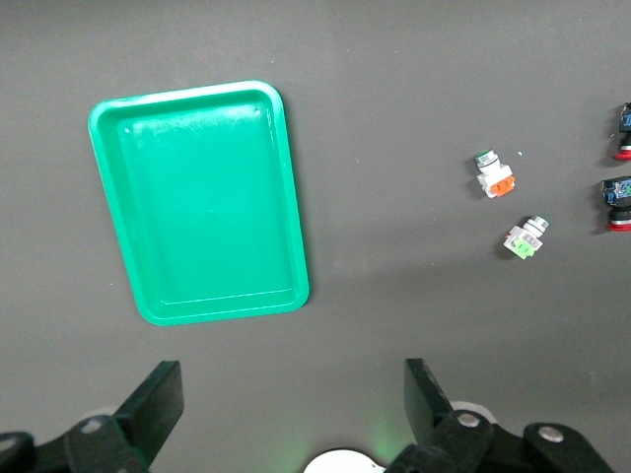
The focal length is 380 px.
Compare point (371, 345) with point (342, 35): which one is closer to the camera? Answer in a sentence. Between point (371, 345) and point (342, 35), the lens is nearest to point (342, 35).
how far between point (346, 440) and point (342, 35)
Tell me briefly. Straight-line distance, point (346, 440) to point (342, 35): 657 millimetres.
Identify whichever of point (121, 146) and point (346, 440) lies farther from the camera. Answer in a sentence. From the camera's viewpoint, the farther of point (121, 146) and point (346, 440) is point (346, 440).
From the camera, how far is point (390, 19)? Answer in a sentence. The distance from the camera to point (390, 19) is 498 millimetres.
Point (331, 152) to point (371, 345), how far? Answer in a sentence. The real-world distance between point (331, 152) and point (371, 345) is approximately 318 millimetres.
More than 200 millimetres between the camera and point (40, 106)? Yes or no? yes
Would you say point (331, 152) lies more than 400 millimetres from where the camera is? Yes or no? yes
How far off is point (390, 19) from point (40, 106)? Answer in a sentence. The segment joining point (40, 106) and point (390, 19) has a length of 494 millimetres.
